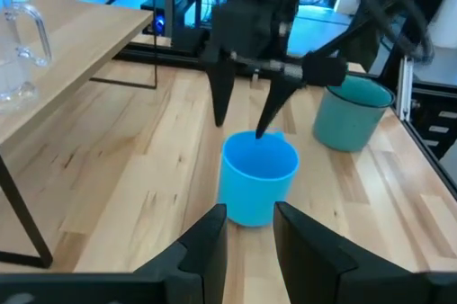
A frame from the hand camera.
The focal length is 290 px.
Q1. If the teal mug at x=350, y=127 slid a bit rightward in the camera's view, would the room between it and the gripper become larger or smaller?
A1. larger

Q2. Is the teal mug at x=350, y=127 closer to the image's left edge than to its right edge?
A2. no

